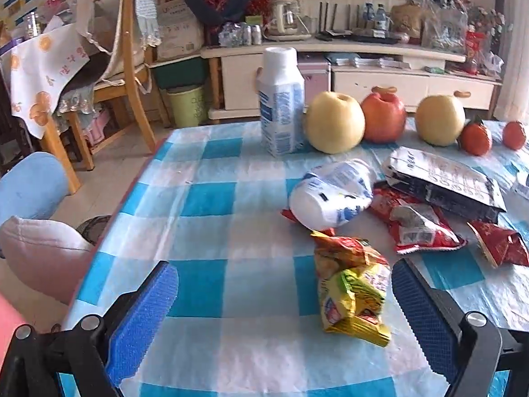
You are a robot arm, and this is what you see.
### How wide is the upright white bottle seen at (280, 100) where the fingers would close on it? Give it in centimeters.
5.6 cm

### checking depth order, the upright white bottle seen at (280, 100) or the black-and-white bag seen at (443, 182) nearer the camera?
the black-and-white bag

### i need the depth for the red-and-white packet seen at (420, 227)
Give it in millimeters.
208 mm

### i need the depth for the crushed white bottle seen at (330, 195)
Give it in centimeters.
21.8 cm

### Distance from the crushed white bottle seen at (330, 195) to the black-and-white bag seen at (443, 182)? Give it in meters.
0.125 m

